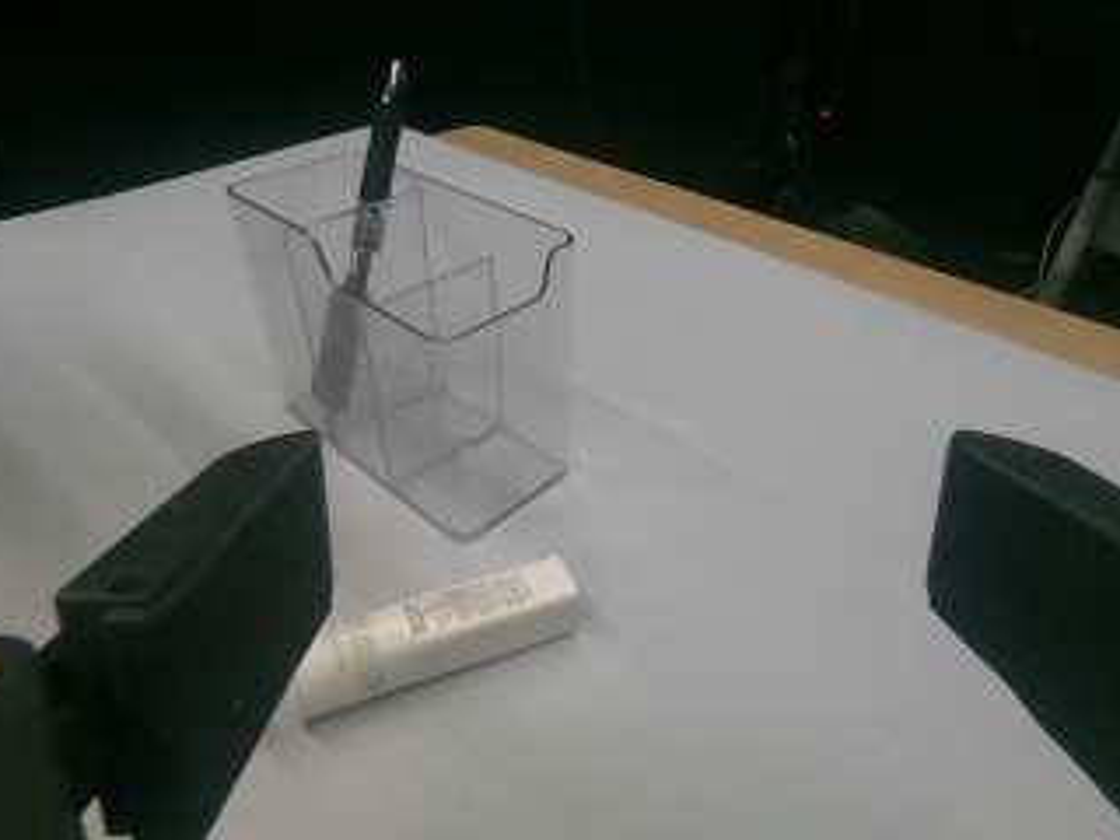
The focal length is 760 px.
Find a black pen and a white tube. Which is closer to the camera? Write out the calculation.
Black pen: at (341, 330), depth ≈ 26.4 cm
White tube: at (453, 628), depth ≈ 22.3 cm
Compare the depths: 22.3 < 26.4
Answer: white tube
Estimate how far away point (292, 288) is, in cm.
27.9
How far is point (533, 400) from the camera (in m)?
0.268
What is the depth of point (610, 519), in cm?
28.9
